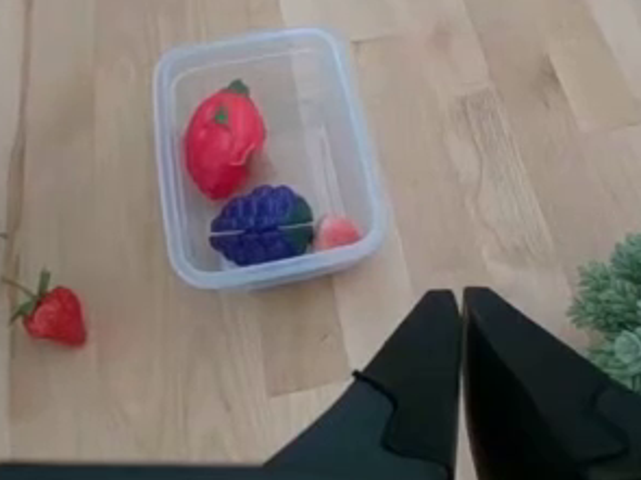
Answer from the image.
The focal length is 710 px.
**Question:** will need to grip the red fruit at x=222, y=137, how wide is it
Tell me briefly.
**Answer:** The breadth of the red fruit at x=222, y=137 is about 4.6 cm.

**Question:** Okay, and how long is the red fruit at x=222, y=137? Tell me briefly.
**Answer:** The longest visible dimension of the red fruit at x=222, y=137 is 7.1 cm.

